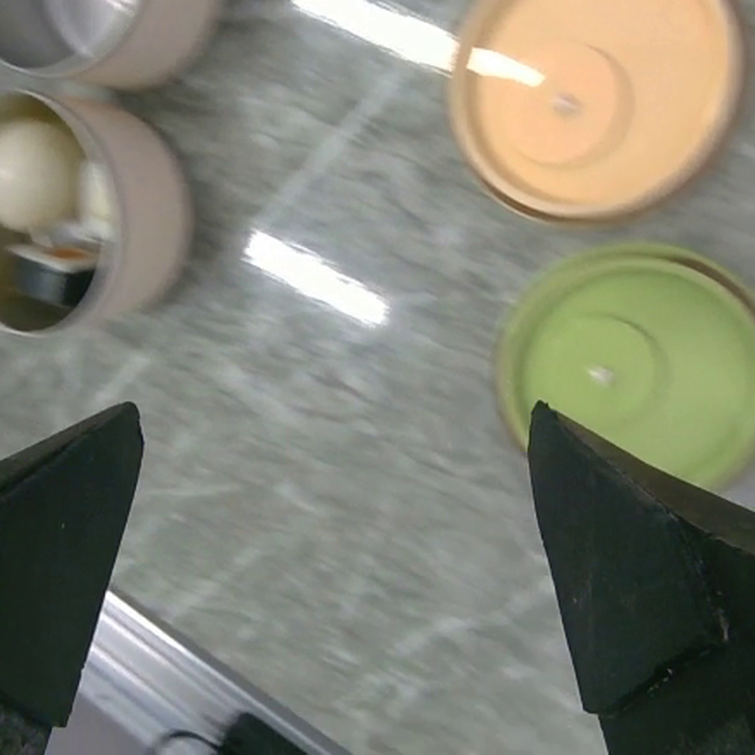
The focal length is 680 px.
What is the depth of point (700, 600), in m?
0.073
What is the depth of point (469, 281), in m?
0.311
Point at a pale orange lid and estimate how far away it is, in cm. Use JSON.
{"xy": [600, 66], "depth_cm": 26.3}
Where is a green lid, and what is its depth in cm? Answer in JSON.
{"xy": [638, 340], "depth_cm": 27.8}
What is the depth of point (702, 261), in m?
0.267
